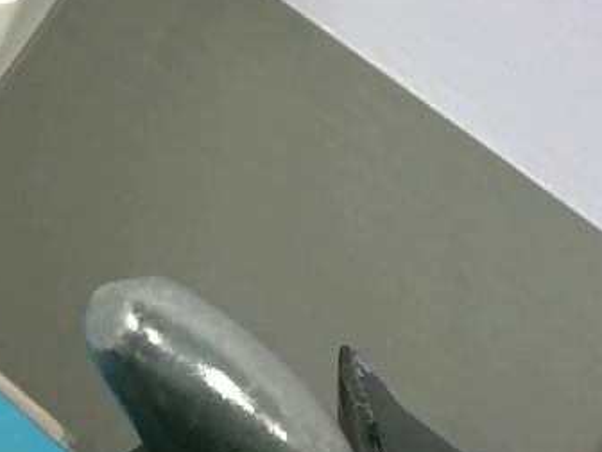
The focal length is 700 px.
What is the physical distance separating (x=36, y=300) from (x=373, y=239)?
0.227 meters

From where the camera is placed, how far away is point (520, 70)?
56.6cm

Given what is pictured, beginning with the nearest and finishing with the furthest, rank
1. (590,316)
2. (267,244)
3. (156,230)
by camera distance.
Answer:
(156,230) → (267,244) → (590,316)

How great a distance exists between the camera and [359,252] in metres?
0.442

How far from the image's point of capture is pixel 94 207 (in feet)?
1.118

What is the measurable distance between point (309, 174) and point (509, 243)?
19.7 centimetres

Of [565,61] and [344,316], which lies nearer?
[344,316]

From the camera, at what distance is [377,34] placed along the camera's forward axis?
55.9cm

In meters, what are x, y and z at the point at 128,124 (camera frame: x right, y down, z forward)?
(-0.094, -0.054, 0.383)

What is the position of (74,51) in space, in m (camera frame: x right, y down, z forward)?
(-0.124, -0.095, 0.389)

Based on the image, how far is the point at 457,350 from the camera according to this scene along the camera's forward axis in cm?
44.8

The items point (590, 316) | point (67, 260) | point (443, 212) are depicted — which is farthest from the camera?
point (590, 316)

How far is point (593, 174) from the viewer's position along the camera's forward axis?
63.1cm

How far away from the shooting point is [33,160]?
1.096 ft

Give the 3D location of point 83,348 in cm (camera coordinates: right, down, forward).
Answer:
(-9.4, 5.3, 29.7)

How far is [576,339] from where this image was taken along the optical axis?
541 millimetres

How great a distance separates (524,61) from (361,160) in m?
0.171

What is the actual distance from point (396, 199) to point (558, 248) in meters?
0.191

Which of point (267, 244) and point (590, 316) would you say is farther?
point (590, 316)

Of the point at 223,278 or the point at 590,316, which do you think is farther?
the point at 590,316

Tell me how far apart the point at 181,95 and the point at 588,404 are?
0.359 meters

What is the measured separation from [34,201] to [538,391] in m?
0.348

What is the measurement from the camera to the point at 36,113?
35.1 cm
